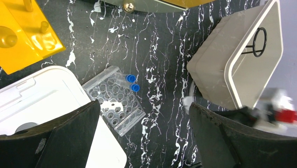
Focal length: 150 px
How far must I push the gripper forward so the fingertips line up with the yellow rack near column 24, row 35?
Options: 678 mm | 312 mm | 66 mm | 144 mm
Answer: 66 mm
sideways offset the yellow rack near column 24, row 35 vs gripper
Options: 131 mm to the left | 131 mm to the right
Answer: 131 mm to the left
